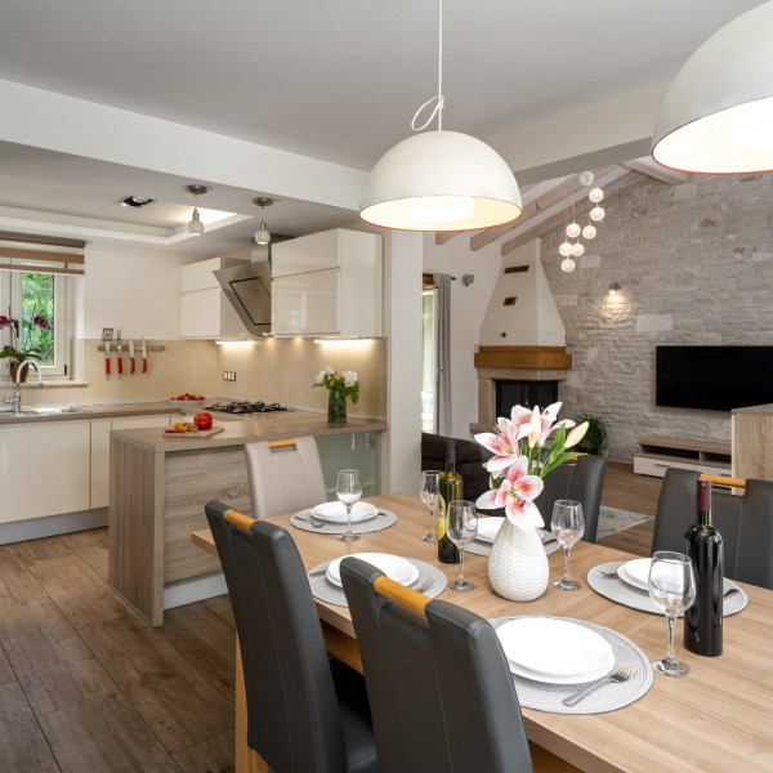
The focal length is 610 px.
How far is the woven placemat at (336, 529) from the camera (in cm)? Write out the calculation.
Edge pixels: (289, 522), (396, 522)
True size ≈ 35.8 cm
Size in pixels = 396 − 289 = 107 px
Depth = focal length × true size / size in pixels = 610 × 35.8 / 107 = 204.1 cm
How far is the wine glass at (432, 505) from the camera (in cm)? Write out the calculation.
Edge pixels: (431, 470), (427, 542)
True size ≈ 21.3 cm
Size in pixels = √((431 − 427)² + (542 − 470)²) = 72 px
Depth = focal length × true size / size in pixels = 610 × 21.3 / 72 = 180.5 cm
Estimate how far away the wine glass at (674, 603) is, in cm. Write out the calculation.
Edge pixels: (671, 551), (671, 677)
True size ≈ 21.9 cm
Size in pixels = 677 − 551 = 126 px
Depth = focal length × true size / size in pixels = 610 × 21.9 / 126 = 106.0 cm
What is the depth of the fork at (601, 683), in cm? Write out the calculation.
Edge pixels: (564, 705), (635, 668)
True size ≈ 13.7 cm
Size in pixels = √((635 − 564)² + (705 − 668)²) = 80 px
Depth = focal length × true size / size in pixels = 610 × 13.7 / 80 = 104.5 cm
